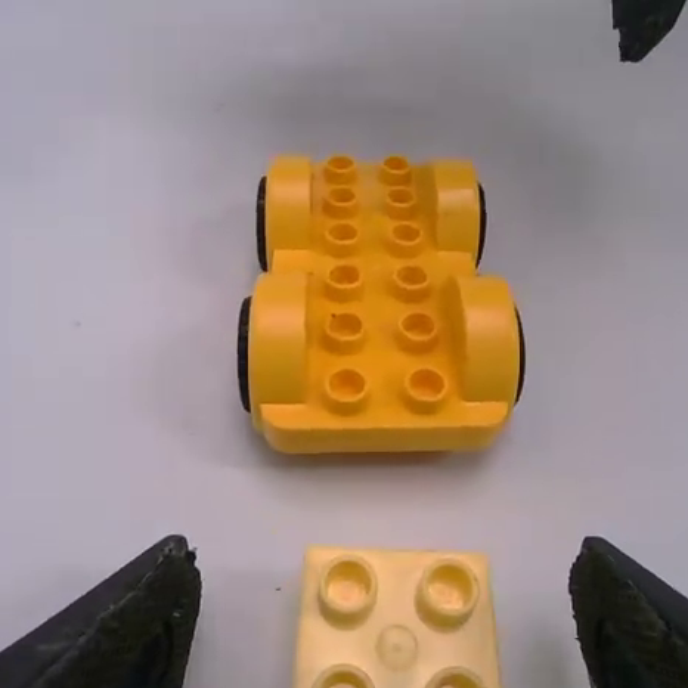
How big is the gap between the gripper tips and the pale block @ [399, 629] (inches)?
0.4 in
